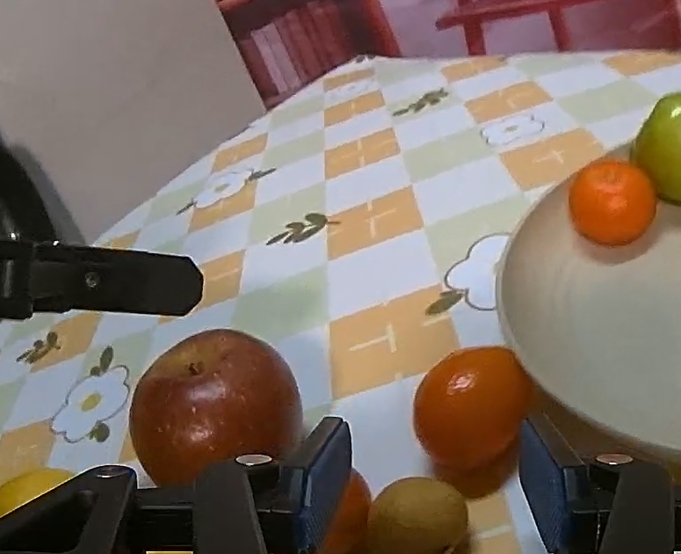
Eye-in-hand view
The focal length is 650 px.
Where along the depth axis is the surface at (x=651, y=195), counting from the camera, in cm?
24.3 cm.
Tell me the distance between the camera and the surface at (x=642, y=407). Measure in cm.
18.5 cm.
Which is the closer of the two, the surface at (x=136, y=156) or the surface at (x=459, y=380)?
The surface at (x=459, y=380).
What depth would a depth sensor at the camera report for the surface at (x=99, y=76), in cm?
122.1 cm.
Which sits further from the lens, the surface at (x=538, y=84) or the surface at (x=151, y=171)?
The surface at (x=151, y=171).
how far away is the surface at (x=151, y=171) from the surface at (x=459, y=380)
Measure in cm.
123.8 cm.
